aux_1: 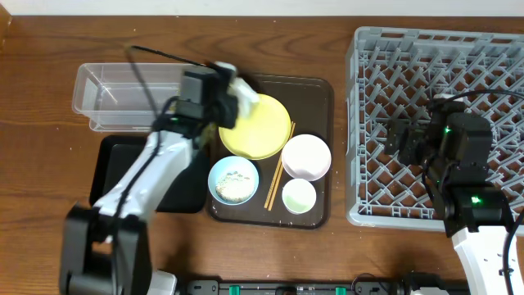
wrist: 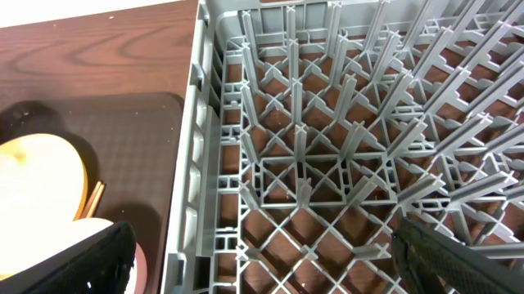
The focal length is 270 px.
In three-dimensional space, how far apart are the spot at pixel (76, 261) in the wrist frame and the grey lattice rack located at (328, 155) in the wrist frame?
about 27.2cm
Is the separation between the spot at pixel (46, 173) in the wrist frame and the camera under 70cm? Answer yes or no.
yes
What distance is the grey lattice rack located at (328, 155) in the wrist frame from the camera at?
about 30.9cm
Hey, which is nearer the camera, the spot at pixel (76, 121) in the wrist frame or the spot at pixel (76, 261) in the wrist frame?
the spot at pixel (76, 261) in the wrist frame
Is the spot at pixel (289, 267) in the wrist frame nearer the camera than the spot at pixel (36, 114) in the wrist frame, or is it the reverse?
the spot at pixel (289, 267) in the wrist frame
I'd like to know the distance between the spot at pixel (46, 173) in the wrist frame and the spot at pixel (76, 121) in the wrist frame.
about 8.2cm
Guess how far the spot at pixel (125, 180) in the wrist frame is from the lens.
about 34.1cm
